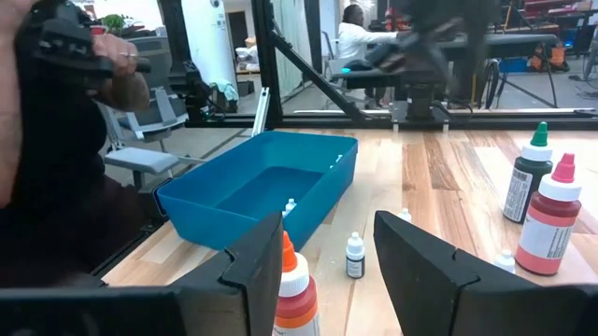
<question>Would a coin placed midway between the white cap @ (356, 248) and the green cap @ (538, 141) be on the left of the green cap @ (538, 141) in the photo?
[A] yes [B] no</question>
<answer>A</answer>
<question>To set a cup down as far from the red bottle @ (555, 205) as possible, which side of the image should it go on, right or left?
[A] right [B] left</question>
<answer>B</answer>
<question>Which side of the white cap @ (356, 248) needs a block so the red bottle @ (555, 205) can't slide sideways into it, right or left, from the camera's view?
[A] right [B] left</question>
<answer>A</answer>
